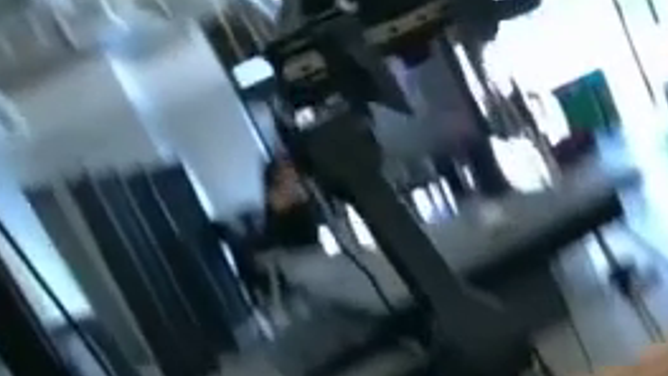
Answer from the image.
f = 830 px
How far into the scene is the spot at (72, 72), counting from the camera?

roughly 551 cm

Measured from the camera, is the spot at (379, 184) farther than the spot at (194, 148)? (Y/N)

N

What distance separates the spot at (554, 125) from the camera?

roughly 490 cm

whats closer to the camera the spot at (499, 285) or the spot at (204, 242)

the spot at (499, 285)

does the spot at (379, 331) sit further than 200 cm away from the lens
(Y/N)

N

